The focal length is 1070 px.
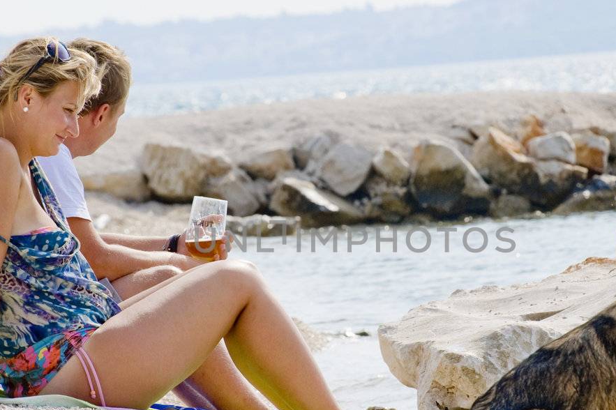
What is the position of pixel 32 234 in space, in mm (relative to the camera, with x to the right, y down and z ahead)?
(-1041, 113, 4088)

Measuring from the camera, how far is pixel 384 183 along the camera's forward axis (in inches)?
755

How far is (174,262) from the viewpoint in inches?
202

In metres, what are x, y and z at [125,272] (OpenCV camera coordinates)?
(-0.85, 0.32, 4.99)

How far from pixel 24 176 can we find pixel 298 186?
14.6 meters

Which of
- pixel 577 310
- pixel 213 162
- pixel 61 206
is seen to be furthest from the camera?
pixel 213 162

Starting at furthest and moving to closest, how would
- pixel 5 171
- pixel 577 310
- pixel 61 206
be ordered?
pixel 577 310 > pixel 61 206 > pixel 5 171

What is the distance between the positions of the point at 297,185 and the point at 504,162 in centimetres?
383

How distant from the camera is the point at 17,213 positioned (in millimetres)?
4081

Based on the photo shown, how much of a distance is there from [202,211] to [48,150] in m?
0.90

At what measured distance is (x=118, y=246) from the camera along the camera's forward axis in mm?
5057

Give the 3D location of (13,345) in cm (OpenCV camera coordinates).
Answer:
(-112, 54, 411)

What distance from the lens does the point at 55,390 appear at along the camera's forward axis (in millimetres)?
4055

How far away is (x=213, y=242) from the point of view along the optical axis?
16.1 ft

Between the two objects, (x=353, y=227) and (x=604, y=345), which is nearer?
(x=604, y=345)

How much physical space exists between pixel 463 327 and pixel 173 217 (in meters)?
12.7

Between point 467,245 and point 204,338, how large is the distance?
11.8m

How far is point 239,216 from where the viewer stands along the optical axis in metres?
18.8

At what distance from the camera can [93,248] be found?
4.94m

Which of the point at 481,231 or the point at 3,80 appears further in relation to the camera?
the point at 481,231

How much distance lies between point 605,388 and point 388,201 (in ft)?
47.6

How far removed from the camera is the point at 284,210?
18.7 metres
